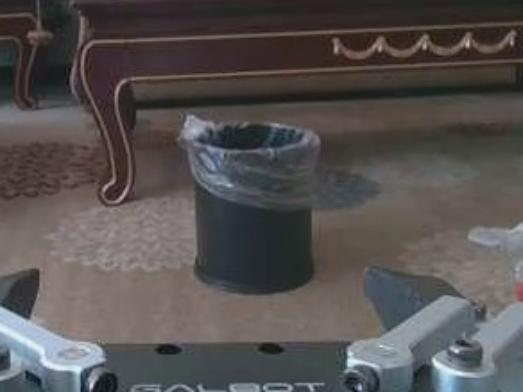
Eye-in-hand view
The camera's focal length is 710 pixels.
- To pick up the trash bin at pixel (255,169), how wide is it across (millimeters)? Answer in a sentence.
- The real-world width of the trash bin at pixel (255,169) is close to 203 mm.
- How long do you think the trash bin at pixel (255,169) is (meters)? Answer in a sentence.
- The real-world length of the trash bin at pixel (255,169) comes to approximately 0.331 m.
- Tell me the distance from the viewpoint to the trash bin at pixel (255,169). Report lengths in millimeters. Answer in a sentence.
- In camera coordinates, the trash bin at pixel (255,169) has a depth of 1194 mm.
